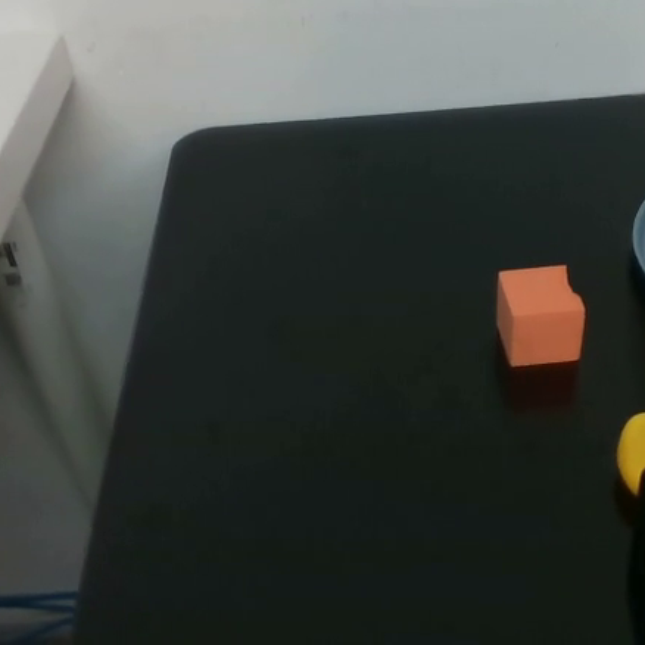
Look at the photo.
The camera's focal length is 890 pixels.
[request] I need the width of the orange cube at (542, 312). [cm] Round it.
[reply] 5
